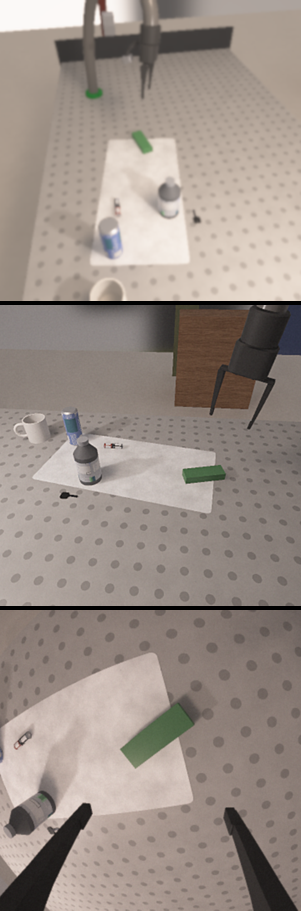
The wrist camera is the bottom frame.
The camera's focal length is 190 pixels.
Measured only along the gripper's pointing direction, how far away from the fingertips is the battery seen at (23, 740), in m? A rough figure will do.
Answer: 0.24 meters
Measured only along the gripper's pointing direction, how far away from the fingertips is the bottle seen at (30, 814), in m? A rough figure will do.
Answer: 0.16 meters
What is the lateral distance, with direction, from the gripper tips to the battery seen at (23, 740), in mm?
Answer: 336 millimeters left
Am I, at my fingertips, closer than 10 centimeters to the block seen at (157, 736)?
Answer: no
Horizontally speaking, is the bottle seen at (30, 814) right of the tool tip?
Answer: no
